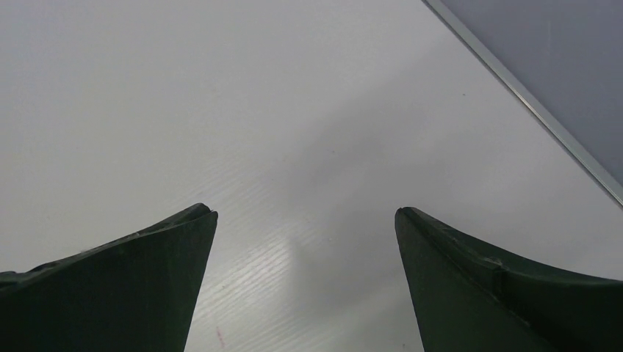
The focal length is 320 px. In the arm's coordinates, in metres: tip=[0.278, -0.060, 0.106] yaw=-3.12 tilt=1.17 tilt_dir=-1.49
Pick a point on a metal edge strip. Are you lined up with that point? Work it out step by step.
Metal edge strip: at (602, 176)
Spot straight below the gripper: (322, 235)
Offset right in the image ≈ 0.216 m
Offset up in the image ≈ 0.043 m
Image right, in the arm's axes = (cos(yaw), sin(yaw)) = (cos(-3.12), sin(-3.12)) = (-1.000, -0.022)
Image up, in the arm's axes = (-sin(yaw), cos(yaw)) = (0.022, -1.000)
Move = offset right × image right + offset up × image up = 0.216 × (-1.000, -0.022) + 0.043 × (0.022, -1.000) = (-0.215, -0.048) m
Goal = tip + move = (0.278, -0.060) + (-0.215, -0.048) = (0.063, -0.108) m
Length of the move = √((-0.215)² + (-0.048)²) = 0.220 m
Lined up (within 0.02 m)? 0.220 ≥ 0.02, so no
